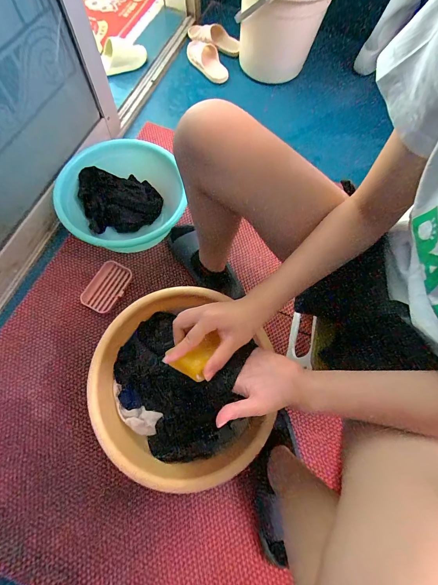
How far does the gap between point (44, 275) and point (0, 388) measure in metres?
0.286

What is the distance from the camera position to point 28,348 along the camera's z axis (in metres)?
0.718

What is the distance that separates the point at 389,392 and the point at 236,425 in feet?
1.074

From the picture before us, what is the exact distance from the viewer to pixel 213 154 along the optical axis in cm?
42.6

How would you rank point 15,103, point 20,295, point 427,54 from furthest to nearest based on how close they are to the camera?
1. point 20,295
2. point 15,103
3. point 427,54

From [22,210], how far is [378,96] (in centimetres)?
126.5

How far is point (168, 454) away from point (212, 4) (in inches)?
63.01

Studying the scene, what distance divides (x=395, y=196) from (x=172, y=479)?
55.5 centimetres

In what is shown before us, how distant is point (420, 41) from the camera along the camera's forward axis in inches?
9.45

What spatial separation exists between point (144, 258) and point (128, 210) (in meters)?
0.153

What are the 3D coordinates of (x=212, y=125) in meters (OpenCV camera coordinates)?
(-0.010, -0.237, 0.387)

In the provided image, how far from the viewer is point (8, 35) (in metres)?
0.491

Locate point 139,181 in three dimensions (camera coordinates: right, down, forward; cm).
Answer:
(-23.1, -32.1, 79.2)

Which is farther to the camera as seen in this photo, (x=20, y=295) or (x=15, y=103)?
(x=20, y=295)

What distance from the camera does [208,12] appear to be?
1124mm

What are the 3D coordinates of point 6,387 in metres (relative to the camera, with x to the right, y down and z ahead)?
(-0.512, 0.226, 0.679)

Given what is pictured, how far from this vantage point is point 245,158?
44.0cm

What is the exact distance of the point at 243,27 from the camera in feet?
2.689

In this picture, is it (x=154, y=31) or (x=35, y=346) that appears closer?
(x=35, y=346)

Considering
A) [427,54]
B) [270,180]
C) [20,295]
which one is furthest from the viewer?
[20,295]

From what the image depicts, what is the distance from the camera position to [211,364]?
353 millimetres

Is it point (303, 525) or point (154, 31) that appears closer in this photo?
point (303, 525)

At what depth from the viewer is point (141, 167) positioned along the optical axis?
0.764m
